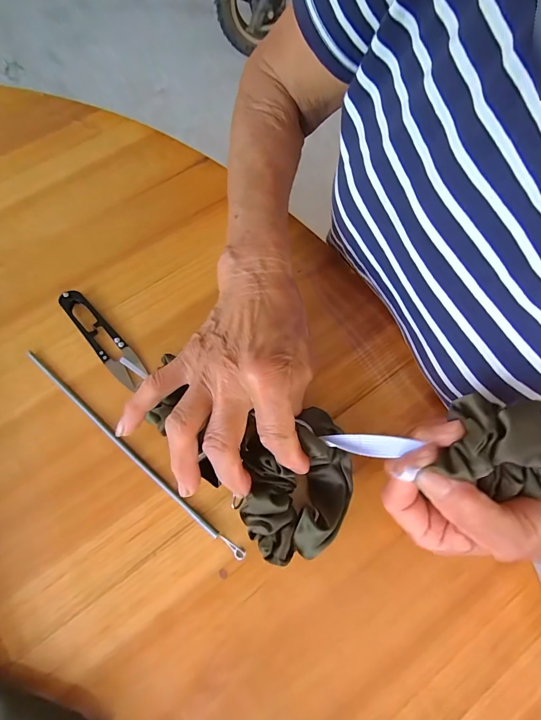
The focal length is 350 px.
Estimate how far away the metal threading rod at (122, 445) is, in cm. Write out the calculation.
Opposite edges: (28, 356), (244, 559)
Physical size ≈ 21.6 cm
Size in pixels = √((244 - 28)² + (559 - 356)²) = 296 px
Distance = focal length · physical size / size in pixels = 350 · 21.6 / 296 = 25.5 cm
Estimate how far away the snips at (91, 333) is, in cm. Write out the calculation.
Opposite edges: (61, 295), (141, 381)
Physical size ≈ 9.4 cm
Size in pixels = √((141 - 61)² + (381 - 295)²) = 117 px
Distance = focal length · physical size / size in pixels = 350 · 9.4 / 117 = 28.1 cm
